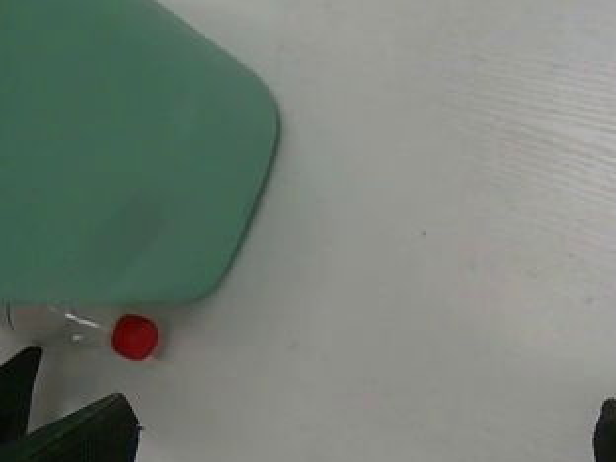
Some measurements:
Input: Where in the image can you see the red cap? Don't guess: give unknown if it isn't shown.
Output: (x=133, y=336)
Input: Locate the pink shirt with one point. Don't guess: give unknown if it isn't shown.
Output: unknown
